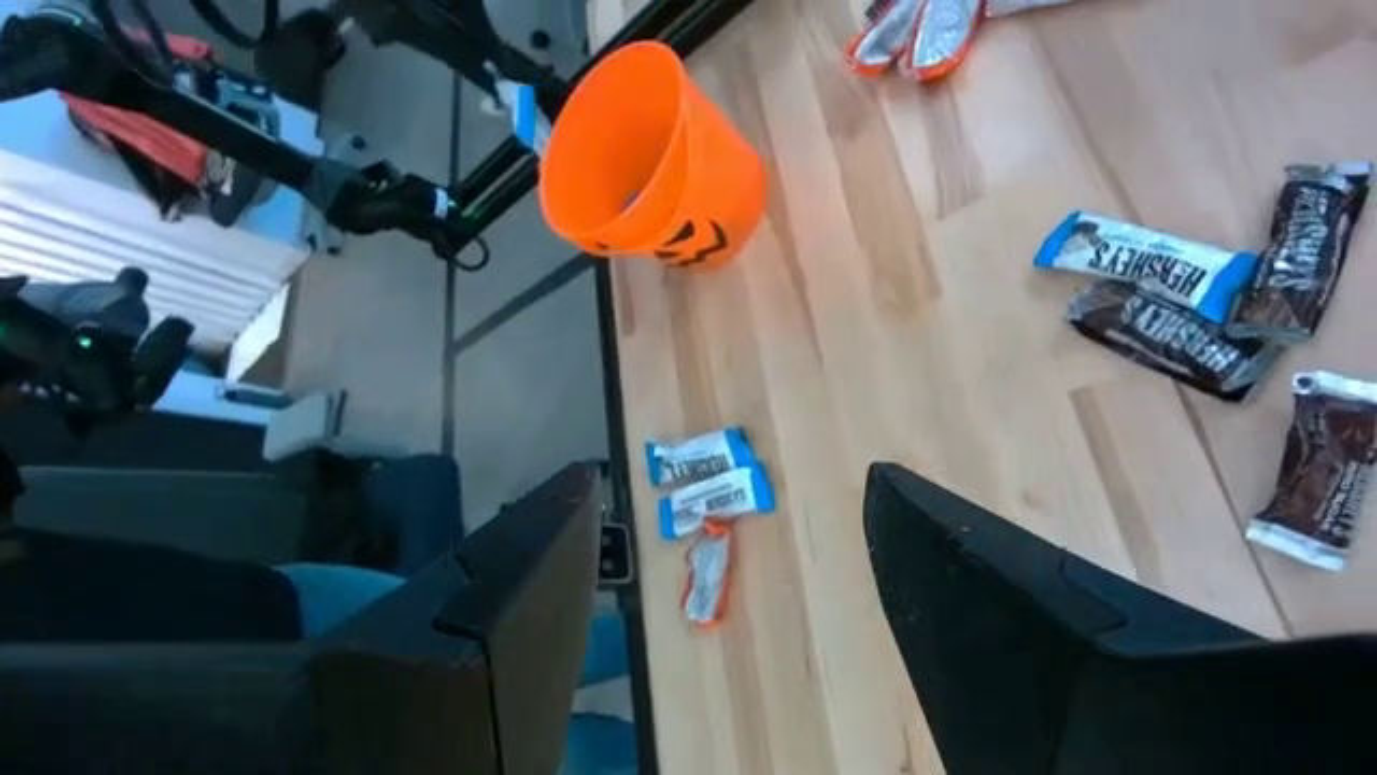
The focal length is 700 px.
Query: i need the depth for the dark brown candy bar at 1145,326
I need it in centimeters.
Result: The distance from the camera to the dark brown candy bar at 1145,326 is 32.6 cm.
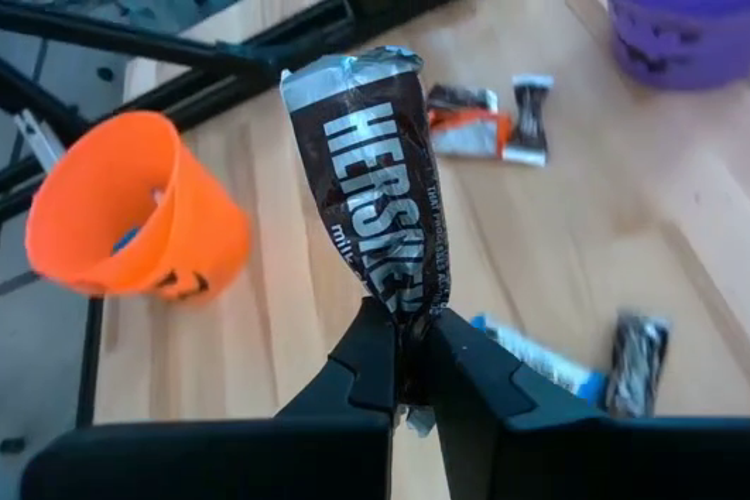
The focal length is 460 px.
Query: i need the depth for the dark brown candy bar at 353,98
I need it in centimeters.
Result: The distance from the camera to the dark brown candy bar at 353,98 is 8.9 cm.
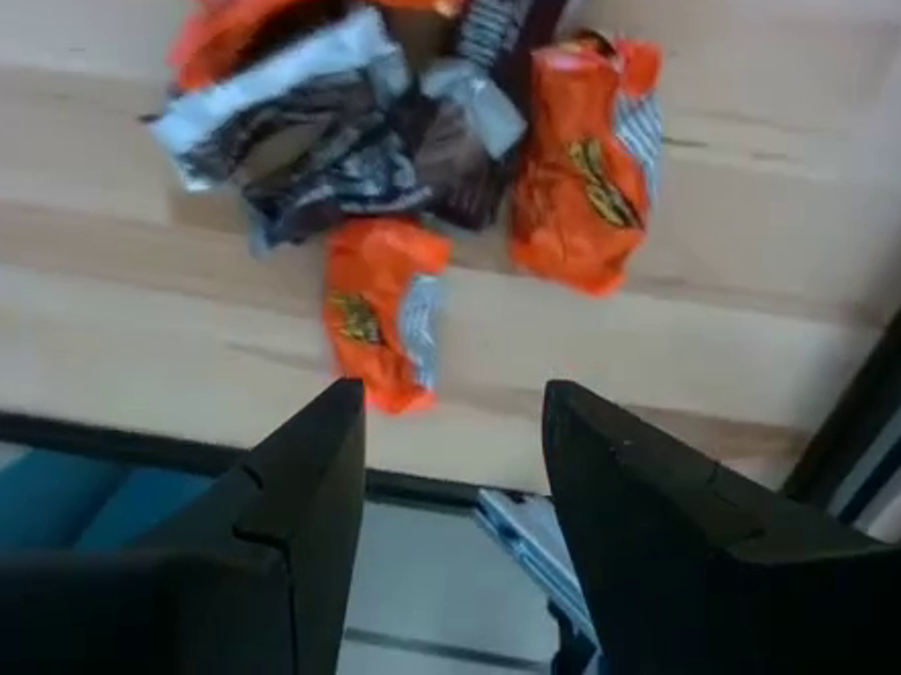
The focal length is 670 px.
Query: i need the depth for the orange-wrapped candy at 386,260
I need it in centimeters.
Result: The distance from the camera to the orange-wrapped candy at 386,260 is 18.3 cm.
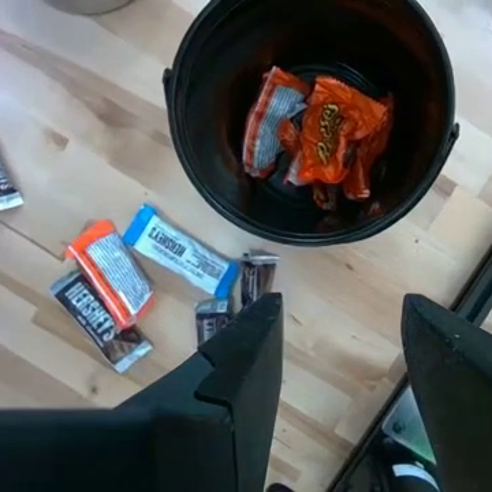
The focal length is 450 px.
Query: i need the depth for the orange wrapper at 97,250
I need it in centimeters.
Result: The distance from the camera to the orange wrapper at 97,250 is 34.2 cm.
